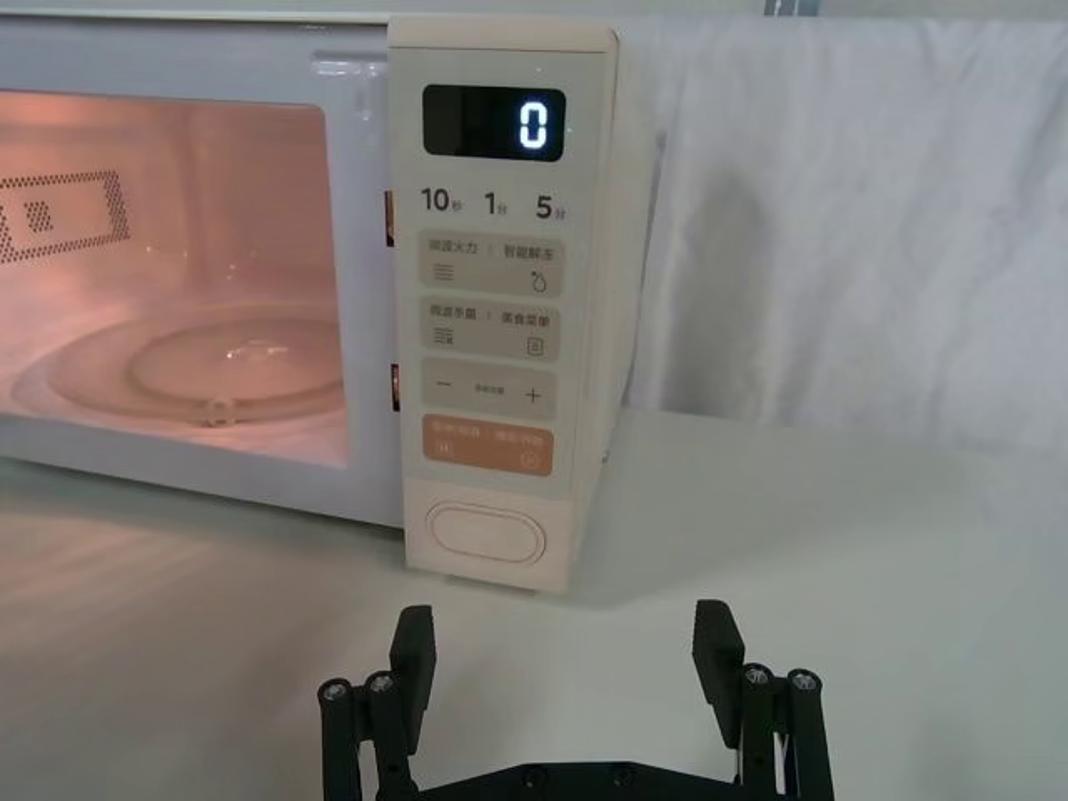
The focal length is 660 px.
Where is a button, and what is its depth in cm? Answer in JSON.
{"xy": [503, 534], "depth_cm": 30.6}
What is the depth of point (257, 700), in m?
0.265
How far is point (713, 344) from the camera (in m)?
0.600
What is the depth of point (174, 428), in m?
0.372
